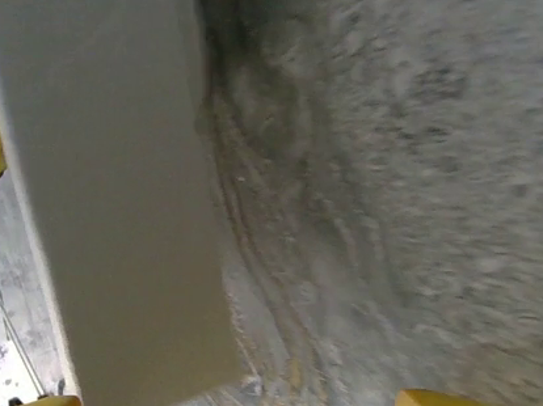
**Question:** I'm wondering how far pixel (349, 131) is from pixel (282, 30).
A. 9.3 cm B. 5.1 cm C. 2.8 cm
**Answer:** C

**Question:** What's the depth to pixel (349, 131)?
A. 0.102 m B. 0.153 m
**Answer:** A

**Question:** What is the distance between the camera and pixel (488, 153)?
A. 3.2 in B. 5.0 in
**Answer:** A

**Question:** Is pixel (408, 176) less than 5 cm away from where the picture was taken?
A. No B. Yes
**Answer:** A

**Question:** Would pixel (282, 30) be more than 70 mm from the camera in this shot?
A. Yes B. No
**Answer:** A

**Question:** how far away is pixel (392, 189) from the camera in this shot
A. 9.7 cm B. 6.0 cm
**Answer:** A

